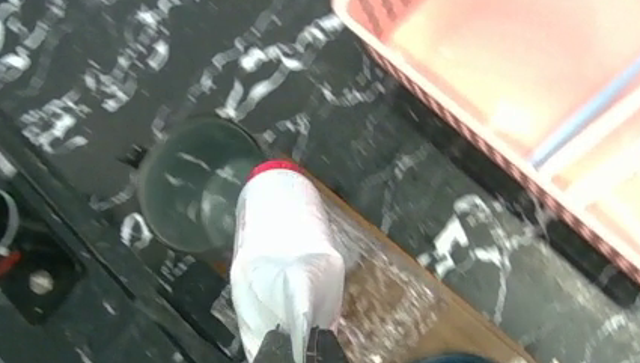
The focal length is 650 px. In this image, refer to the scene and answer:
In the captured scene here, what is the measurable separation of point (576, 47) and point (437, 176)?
13.2 cm

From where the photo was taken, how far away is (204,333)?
1.663 ft

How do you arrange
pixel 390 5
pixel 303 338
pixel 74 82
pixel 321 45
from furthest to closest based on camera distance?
pixel 74 82
pixel 321 45
pixel 390 5
pixel 303 338

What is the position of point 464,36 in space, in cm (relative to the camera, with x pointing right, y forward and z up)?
(10.7, 50.2, 10.6)

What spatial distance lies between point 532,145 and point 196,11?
11.90 inches

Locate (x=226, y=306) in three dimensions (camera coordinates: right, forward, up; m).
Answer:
(-0.074, 0.507, -0.099)

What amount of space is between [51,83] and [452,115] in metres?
0.376

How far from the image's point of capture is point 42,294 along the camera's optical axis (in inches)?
21.66

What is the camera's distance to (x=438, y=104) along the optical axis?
428mm

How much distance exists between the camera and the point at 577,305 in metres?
0.438

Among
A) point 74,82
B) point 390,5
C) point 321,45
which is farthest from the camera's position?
point 74,82

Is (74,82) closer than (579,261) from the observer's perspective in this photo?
No

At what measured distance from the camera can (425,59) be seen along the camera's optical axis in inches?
19.92

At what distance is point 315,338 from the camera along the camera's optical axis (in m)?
0.128

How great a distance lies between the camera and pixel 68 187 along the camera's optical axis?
574mm

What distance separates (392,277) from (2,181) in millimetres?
404

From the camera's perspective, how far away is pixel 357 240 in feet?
1.260

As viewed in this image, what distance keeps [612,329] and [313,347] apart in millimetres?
370

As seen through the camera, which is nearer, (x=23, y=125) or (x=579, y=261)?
(x=579, y=261)

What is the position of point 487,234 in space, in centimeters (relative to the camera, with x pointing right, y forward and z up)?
(11.9, 46.6, -3.8)

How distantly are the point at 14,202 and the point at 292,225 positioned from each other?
46.7 cm

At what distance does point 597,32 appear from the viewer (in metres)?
0.476

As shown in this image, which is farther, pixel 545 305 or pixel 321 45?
pixel 321 45
